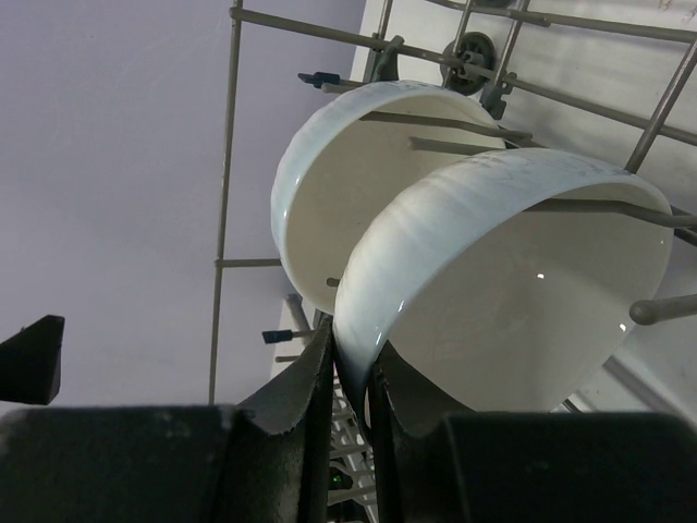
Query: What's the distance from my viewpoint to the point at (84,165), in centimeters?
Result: Somewhere near 46.9 cm.
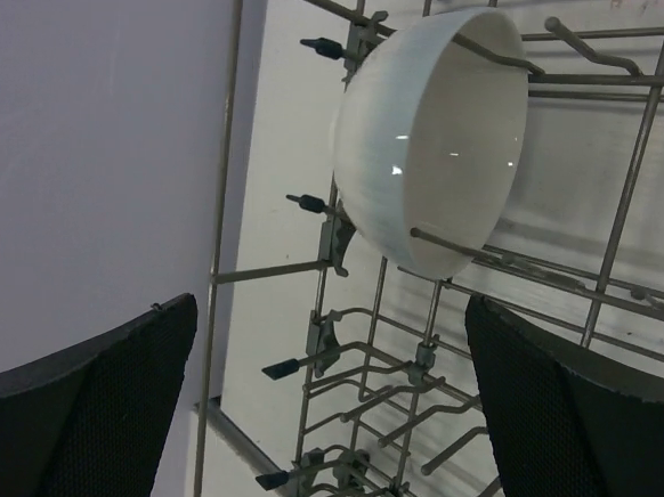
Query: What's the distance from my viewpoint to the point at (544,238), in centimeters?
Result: Somewhere near 25.9 cm.
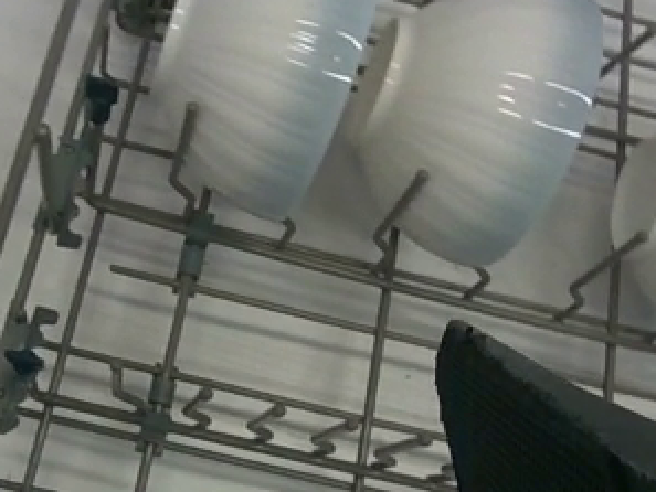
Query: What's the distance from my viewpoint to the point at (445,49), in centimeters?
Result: Somewhere near 32.3 cm.
